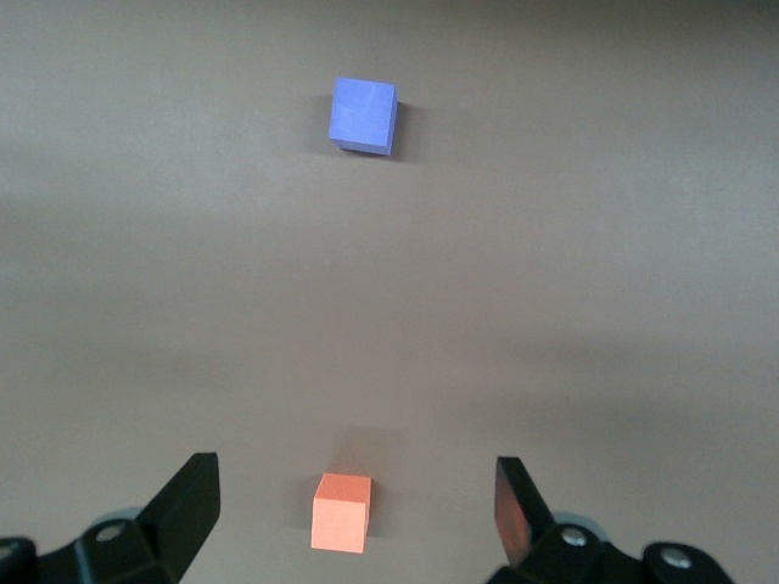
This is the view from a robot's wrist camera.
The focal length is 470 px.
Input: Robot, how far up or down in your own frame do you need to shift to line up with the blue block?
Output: 20 cm up
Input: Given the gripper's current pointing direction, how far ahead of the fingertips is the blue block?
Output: 33 cm
